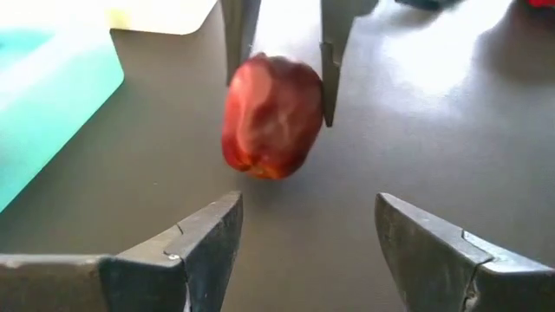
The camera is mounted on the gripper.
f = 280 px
tool-frame planar fingertip move to the dark red apple at (x=274, y=113)	left 13mm, then up 27mm
measured fingertip distance to the teal basket at (x=61, y=66)	205mm
remaining stroke from the jaw tips to the dark red apple at (x=274, y=113)	52mm
